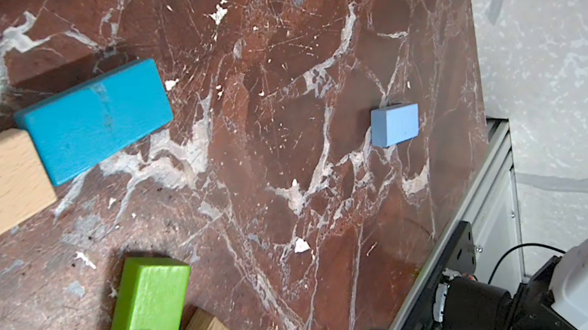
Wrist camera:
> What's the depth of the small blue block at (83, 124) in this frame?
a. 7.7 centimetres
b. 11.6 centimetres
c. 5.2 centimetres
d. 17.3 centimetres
d
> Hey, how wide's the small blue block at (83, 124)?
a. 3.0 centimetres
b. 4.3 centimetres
a
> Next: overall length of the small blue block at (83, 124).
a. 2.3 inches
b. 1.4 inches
a
